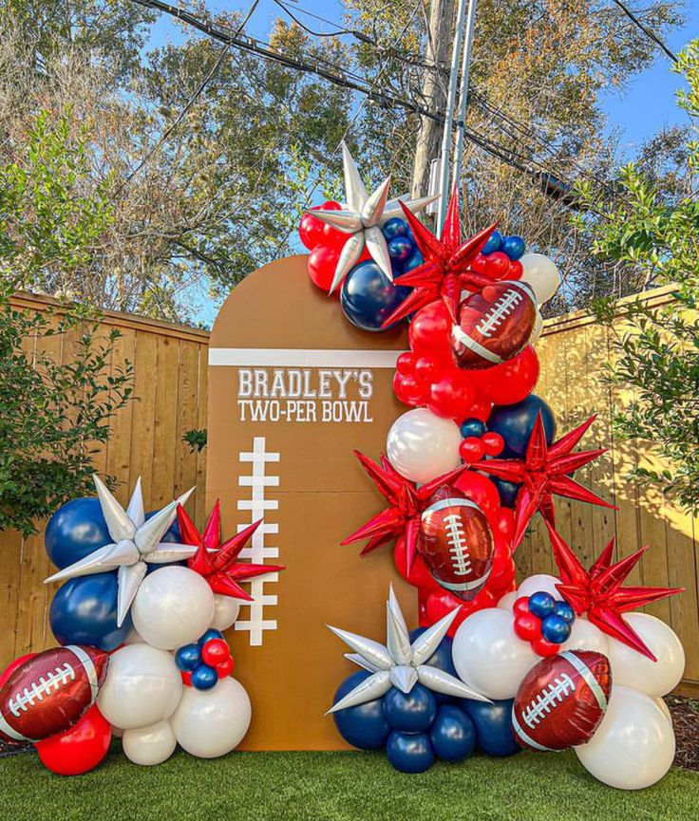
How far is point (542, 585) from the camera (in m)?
2.676
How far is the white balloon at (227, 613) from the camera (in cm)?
273.2
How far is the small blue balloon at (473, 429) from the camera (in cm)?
279.1
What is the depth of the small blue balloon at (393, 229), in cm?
292.2
